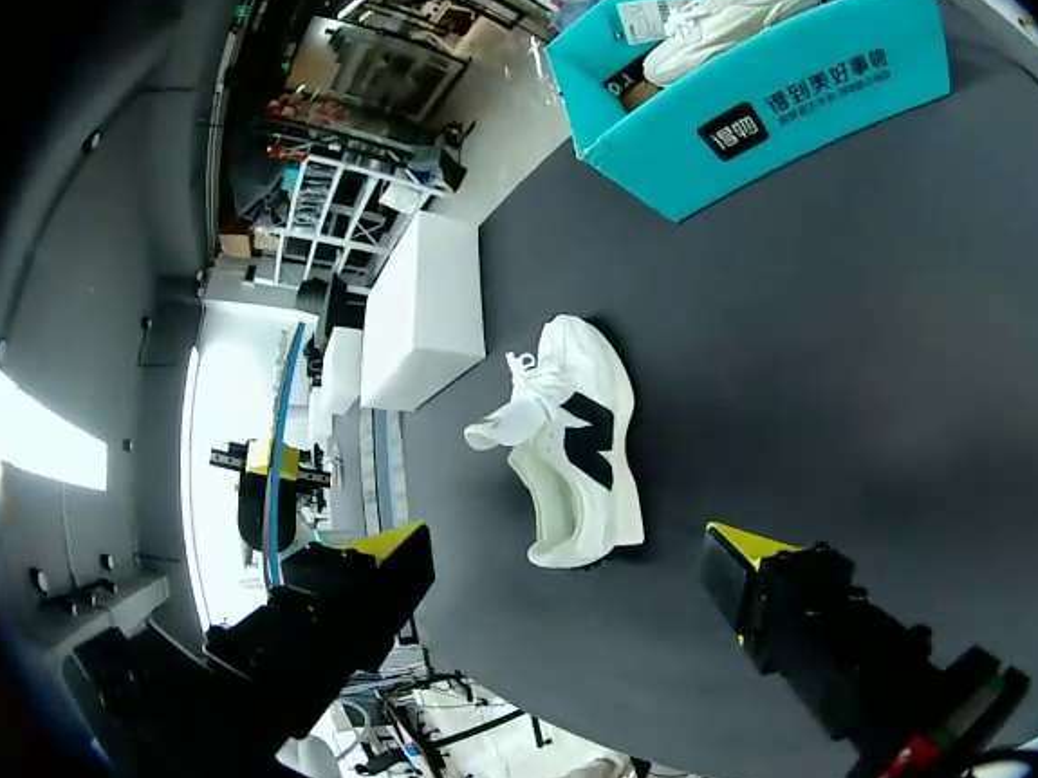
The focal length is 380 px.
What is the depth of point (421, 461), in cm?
86.3
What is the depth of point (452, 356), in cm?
63.4
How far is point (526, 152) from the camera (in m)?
2.150
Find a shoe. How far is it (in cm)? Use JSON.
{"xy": [564, 421], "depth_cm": 38.5}
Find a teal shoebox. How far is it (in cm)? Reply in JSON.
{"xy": [659, 145], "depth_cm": 27.6}
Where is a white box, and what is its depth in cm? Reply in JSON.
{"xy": [423, 309], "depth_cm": 59.2}
